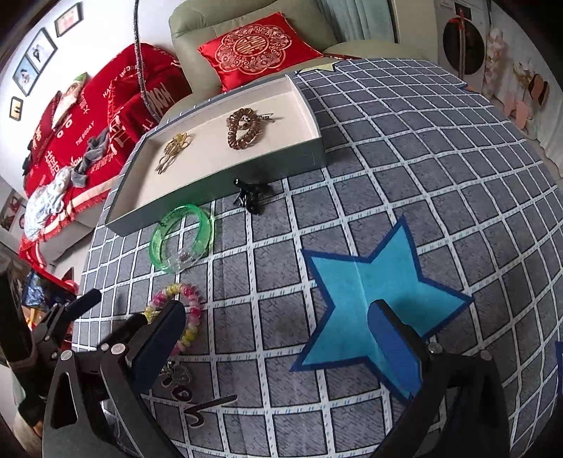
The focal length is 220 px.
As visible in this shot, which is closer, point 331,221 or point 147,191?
point 331,221

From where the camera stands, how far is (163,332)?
8.2 centimetres

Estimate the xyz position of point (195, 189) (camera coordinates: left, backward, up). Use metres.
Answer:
(0.079, -0.198, 0.050)

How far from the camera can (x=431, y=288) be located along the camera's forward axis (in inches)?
4.65

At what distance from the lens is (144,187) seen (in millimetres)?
288

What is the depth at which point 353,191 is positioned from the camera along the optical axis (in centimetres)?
17.2

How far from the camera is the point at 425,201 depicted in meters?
0.15

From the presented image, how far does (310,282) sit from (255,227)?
2.67 inches

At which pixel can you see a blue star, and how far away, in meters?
(369,282), 0.136 meters

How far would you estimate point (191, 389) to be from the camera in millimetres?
134

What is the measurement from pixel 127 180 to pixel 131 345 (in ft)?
1.02

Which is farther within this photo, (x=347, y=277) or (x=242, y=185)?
(x=242, y=185)

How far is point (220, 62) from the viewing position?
2.067 ft

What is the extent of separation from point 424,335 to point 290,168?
175mm

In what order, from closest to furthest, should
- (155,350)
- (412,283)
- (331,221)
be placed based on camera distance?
(155,350) < (412,283) < (331,221)

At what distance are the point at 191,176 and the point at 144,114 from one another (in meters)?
0.76

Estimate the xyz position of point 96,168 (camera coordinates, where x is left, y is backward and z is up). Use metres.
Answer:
(0.980, -0.832, 0.395)

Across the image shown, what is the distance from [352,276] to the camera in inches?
5.57
